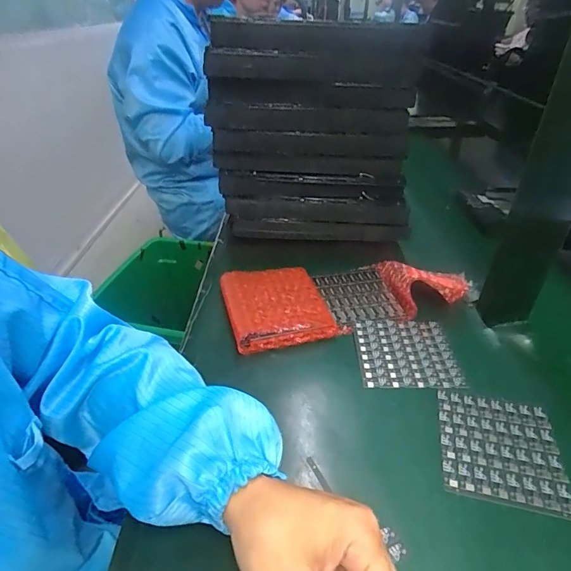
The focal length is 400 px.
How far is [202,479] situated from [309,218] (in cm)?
37.0

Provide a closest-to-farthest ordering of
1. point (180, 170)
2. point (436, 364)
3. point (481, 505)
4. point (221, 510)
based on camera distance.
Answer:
point (221, 510)
point (481, 505)
point (436, 364)
point (180, 170)

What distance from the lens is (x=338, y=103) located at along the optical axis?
47.6 cm

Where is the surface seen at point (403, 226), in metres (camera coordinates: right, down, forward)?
(0.160, -0.080, 0.542)

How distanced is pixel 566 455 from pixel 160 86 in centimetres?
98.8

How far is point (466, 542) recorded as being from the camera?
0.280 metres

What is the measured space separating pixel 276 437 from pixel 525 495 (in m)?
0.197

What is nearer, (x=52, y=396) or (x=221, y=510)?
(x=221, y=510)

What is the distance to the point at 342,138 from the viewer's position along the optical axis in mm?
489

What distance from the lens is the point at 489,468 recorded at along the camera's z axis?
324 millimetres

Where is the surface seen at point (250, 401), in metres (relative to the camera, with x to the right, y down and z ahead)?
(-0.027, 0.088, 0.305)

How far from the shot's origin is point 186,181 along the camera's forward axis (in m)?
1.100

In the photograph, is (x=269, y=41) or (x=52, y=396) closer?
(x=52, y=396)

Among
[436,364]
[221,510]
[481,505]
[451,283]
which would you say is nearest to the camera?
[221,510]

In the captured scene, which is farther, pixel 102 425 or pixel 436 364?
pixel 436 364

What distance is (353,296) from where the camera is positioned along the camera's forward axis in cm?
51.3

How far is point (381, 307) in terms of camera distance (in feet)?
1.614

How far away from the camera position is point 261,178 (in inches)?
20.41

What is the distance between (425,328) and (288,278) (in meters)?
0.174

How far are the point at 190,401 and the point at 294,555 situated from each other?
4.66 inches

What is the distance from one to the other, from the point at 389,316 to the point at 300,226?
16.7 cm

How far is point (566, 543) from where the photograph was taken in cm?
28.0

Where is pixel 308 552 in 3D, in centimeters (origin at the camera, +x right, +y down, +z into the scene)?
(1.2, 14.0, 20.9)
